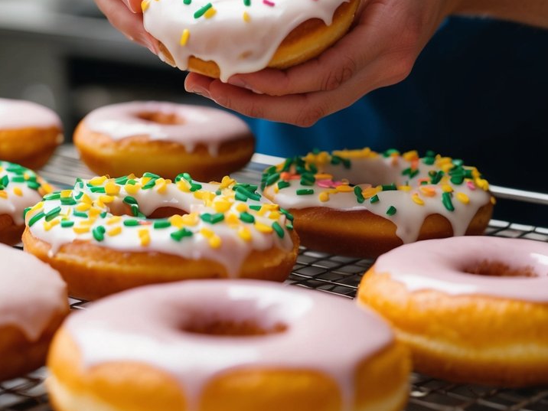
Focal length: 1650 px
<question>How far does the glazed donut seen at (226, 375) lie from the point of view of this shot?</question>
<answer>46.2 cm</answer>
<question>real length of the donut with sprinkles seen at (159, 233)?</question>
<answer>9.5 cm</answer>
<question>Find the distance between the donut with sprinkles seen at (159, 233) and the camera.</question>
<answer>56.7 cm</answer>
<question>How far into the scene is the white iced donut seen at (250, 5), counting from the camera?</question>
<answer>59.9 cm</answer>
